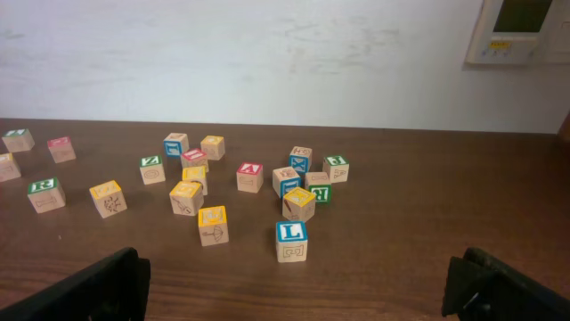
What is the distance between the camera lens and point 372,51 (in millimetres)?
570

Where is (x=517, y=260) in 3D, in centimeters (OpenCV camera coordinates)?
(26.0, 11.2, 31.7)

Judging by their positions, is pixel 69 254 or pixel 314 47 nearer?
pixel 69 254

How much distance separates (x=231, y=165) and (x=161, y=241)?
186 millimetres

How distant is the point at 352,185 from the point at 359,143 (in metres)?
0.157

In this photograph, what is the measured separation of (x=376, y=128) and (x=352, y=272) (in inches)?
16.28

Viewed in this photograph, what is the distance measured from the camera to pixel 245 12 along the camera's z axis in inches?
21.24

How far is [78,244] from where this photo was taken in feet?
1.068

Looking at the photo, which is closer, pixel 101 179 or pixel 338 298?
pixel 338 298

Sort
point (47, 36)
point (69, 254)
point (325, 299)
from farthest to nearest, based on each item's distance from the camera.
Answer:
point (47, 36)
point (69, 254)
point (325, 299)

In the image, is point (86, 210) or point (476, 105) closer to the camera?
point (86, 210)

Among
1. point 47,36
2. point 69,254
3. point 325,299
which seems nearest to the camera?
point 325,299

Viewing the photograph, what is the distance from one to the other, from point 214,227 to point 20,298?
0.598ft

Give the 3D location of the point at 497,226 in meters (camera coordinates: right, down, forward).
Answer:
(0.274, 0.086, 0.365)

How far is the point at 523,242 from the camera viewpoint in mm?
341

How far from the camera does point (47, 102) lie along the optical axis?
2.086ft

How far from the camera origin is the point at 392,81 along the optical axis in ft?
1.963

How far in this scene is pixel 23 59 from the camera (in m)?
0.591

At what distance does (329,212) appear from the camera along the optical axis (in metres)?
0.382

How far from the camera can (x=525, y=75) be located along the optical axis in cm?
58.8

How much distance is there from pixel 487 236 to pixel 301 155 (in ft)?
0.872

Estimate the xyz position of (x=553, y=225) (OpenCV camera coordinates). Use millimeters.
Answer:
(351, 85, 371)

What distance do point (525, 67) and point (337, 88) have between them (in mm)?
380
